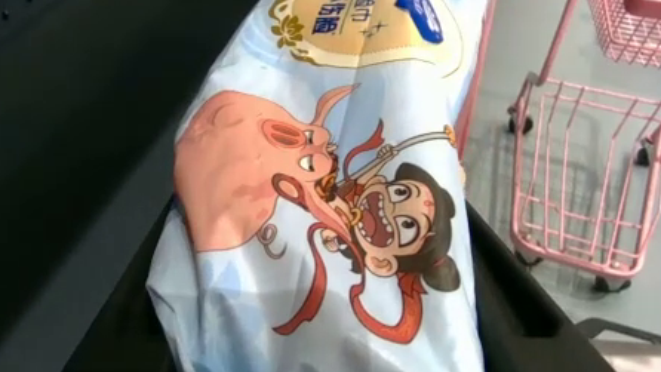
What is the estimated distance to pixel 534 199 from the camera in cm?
148.4

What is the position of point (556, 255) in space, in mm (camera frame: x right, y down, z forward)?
(601, 190, 1376)

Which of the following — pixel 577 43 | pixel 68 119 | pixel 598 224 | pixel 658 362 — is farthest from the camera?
pixel 577 43

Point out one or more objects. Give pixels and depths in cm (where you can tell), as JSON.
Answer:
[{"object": "pink cart", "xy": [636, 83], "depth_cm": 198.8}, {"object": "pack", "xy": [354, 231]}]

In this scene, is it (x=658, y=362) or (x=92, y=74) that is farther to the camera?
(x=658, y=362)

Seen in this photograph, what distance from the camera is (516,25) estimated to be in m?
2.164

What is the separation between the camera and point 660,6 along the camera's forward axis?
81.3cm

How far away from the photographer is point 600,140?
5.784ft

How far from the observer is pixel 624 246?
4.858 feet

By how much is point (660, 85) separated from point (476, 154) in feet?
2.883

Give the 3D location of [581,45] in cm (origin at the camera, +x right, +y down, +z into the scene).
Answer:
(101.7, -57.4, 214.7)

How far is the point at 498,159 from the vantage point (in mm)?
1607

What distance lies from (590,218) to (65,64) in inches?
59.66

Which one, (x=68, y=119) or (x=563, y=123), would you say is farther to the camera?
(x=563, y=123)

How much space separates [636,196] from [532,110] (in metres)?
0.424

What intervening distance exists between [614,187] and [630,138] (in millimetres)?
268

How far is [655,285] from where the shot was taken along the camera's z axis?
4.691 ft

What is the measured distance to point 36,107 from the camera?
296 millimetres
